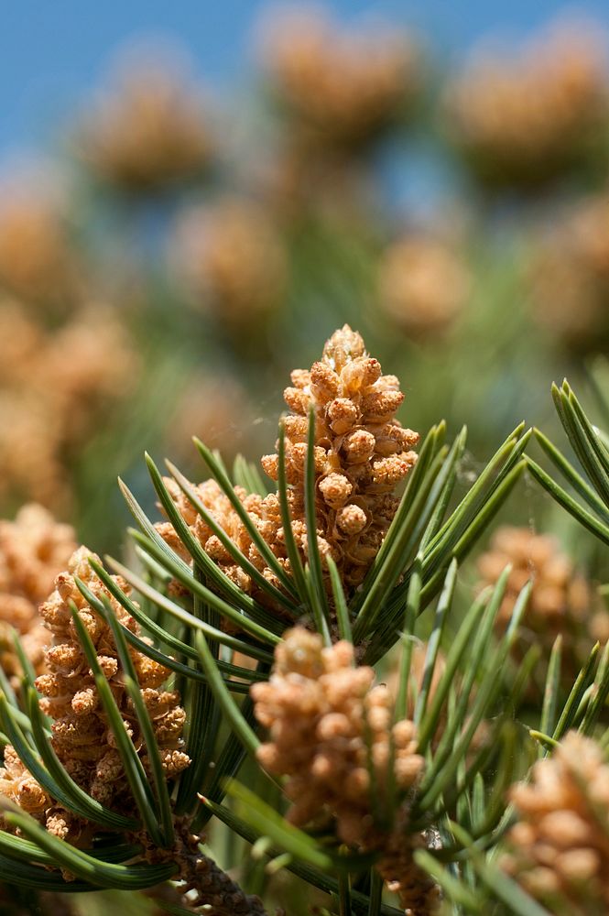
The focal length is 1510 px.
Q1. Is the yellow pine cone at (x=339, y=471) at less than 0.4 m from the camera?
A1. Yes

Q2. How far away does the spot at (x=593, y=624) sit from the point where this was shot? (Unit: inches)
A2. Roughly 12.2 in.

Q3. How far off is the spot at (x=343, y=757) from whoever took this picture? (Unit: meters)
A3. Around 0.208 m.

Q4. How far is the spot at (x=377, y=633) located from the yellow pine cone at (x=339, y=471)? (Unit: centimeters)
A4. About 2.7 cm, straight-line.

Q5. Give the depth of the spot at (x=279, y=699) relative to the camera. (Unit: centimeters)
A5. That's 20.5 cm.

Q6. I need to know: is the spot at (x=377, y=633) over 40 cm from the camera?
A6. No

